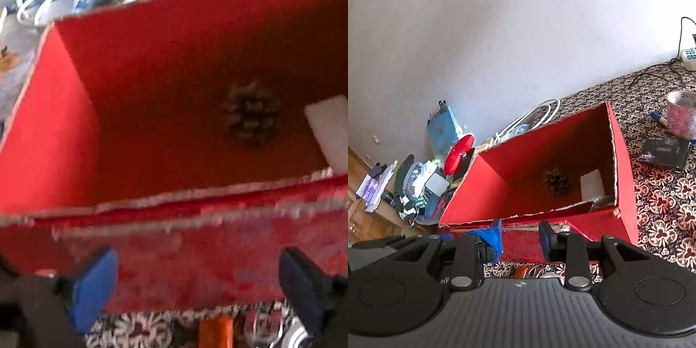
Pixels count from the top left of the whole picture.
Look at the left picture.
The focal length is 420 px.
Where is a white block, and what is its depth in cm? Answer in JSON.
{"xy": [340, 130], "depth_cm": 33.3}
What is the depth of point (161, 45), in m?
0.338
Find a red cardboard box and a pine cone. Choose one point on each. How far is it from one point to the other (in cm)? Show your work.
Red cardboard box: at (169, 94), depth ≈ 37.7 cm
Pine cone: at (251, 113), depth ≈ 33.8 cm
Difference across the image ≈ 7.3 cm
Depth difference = 37.7 - 33.8 = 3.9 cm
Total distance = √(difference across the image² + depth difference²) = √(7.3² + 3.9²) = 8.3 cm
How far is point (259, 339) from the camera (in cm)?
24.8
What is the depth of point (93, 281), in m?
0.108
